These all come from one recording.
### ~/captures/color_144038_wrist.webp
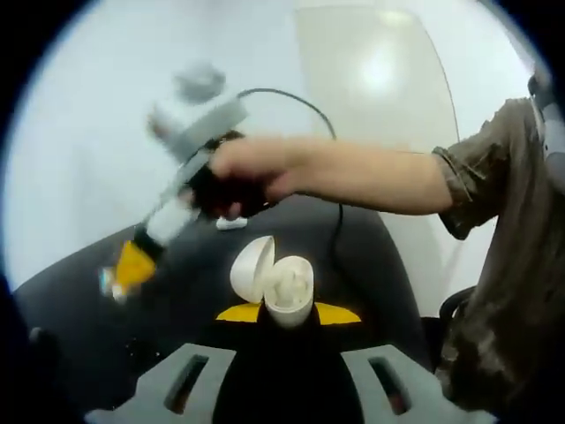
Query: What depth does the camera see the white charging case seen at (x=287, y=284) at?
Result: Depth: 10.4 cm.
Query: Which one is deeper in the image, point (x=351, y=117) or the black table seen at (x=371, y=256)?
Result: I think point (x=351, y=117).
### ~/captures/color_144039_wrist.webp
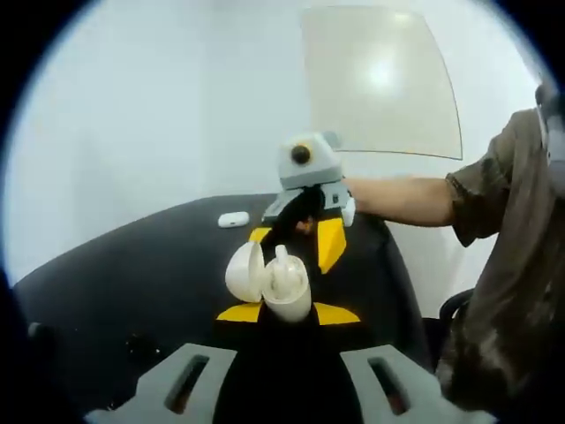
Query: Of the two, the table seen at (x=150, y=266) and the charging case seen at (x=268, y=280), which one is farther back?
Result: The table is farther.
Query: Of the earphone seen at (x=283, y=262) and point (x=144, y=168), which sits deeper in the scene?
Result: Looks like point (x=144, y=168).
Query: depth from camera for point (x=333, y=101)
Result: I'd estimate 55.7 cm.
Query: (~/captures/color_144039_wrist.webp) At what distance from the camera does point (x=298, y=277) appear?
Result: Roughly 10.6 cm from the viewpoint.
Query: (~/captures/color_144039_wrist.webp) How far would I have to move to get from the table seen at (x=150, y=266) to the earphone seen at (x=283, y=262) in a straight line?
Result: It's about 20.0 cm.
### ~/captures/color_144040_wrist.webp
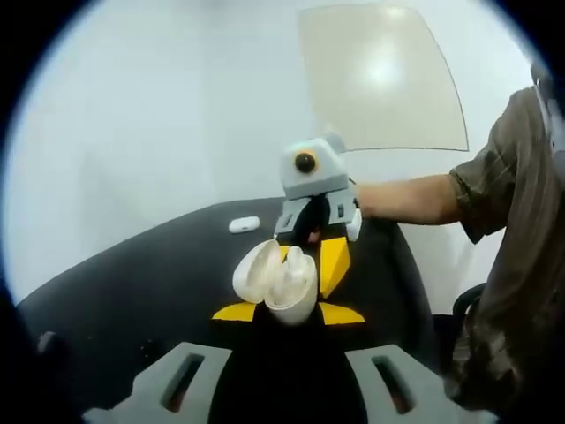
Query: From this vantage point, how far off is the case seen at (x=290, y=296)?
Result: That's 10.2 cm.
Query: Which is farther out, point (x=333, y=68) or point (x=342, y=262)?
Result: Point (x=333, y=68) is more distant.
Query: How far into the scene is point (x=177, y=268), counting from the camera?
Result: I'd say 22.2 cm.
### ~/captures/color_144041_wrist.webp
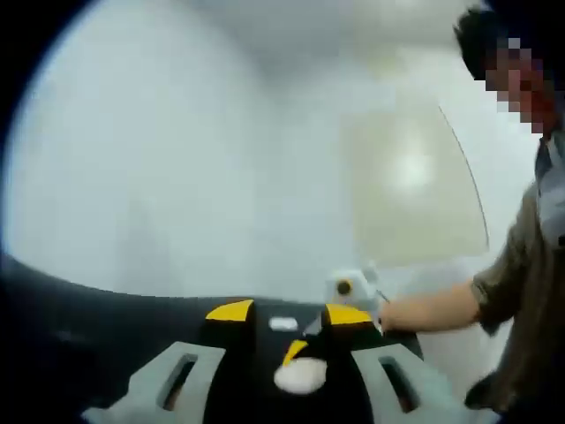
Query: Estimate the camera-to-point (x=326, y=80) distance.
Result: 93.5 cm.
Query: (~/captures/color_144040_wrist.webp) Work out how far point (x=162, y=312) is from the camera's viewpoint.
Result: Roughly 13.1 cm.
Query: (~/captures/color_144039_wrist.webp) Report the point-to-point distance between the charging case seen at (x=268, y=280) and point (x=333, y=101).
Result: 65.8 cm
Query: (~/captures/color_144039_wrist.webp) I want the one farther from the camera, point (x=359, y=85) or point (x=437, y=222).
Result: It would be point (x=359, y=85).
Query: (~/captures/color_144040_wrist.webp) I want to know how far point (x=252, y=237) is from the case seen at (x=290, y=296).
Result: ~21.9 cm
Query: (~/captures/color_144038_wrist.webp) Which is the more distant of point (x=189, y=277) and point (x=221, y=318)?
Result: Point (x=189, y=277), it's more distant.
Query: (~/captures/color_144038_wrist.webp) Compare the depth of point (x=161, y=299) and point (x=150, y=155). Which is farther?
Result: Farther: point (x=150, y=155)
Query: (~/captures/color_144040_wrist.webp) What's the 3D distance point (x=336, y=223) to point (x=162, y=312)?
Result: About 18.9 cm.
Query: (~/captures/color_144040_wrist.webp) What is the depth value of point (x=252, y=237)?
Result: Close to 31.2 cm.
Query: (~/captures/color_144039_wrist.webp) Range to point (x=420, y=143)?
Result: Approximately 52.0 cm.
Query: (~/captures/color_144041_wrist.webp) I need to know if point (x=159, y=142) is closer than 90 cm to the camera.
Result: yes
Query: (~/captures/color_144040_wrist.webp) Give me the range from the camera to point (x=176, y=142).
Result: Approximately 60.7 cm.
